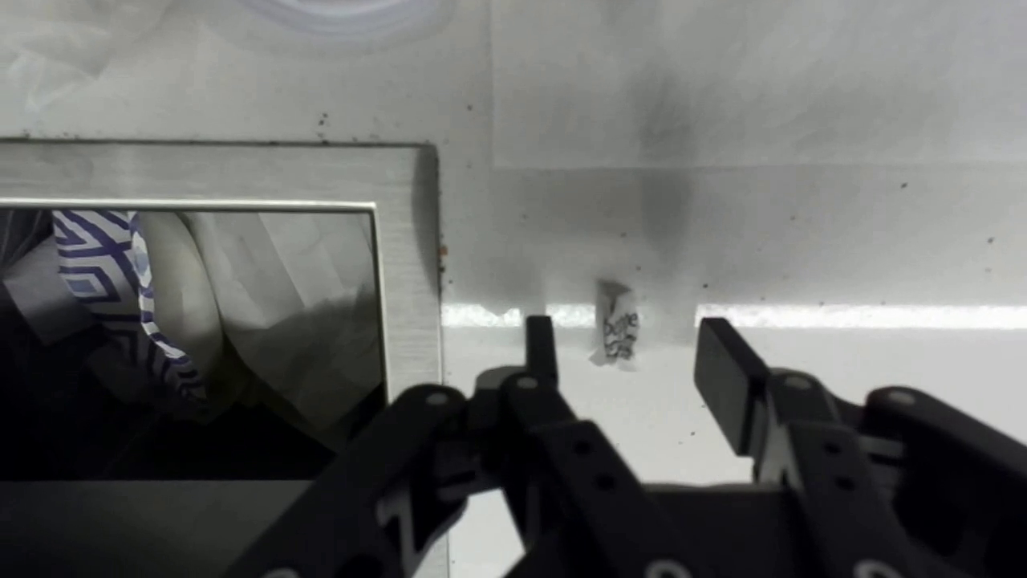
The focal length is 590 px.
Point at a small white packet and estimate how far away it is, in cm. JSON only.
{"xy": [620, 329], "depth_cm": 18.1}
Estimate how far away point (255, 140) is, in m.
0.159
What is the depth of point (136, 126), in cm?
15.7
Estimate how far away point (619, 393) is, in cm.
19.0
